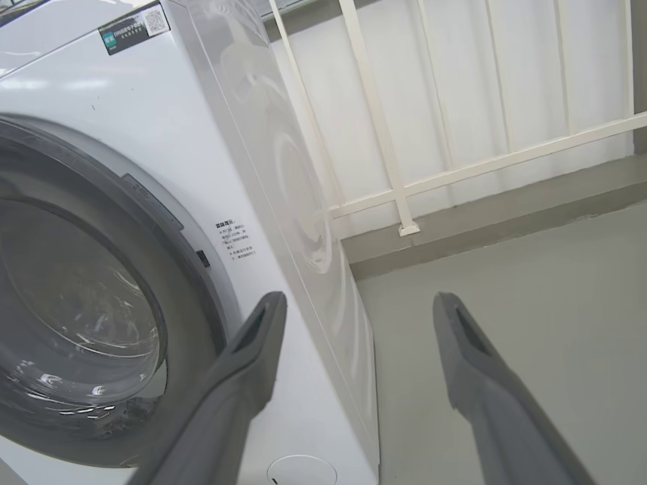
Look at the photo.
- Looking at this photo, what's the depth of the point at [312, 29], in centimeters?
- Roughly 107 cm from the viewpoint.
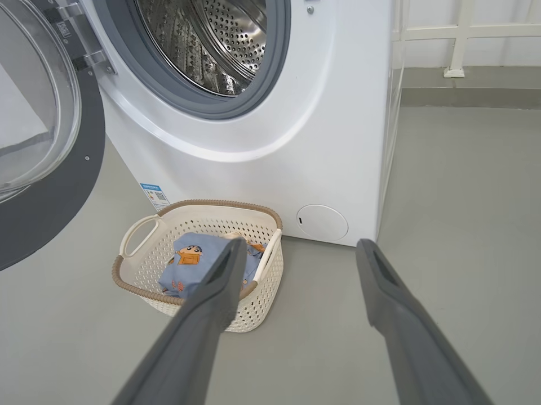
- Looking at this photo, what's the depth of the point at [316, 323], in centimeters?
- Roughly 48 cm from the viewpoint.
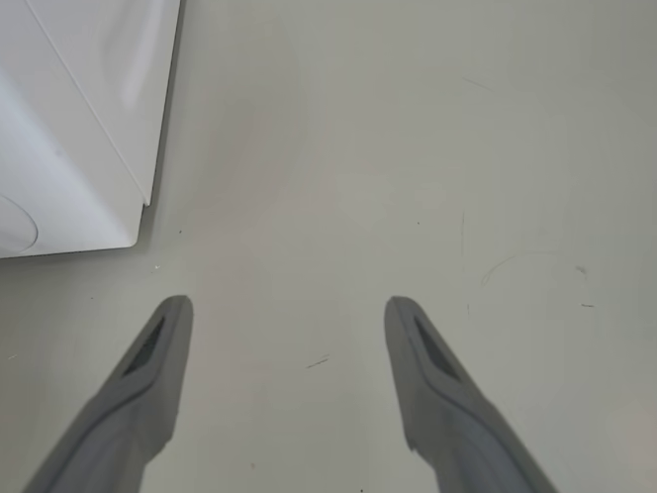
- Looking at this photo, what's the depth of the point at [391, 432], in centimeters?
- Roughly 29 cm from the viewpoint.
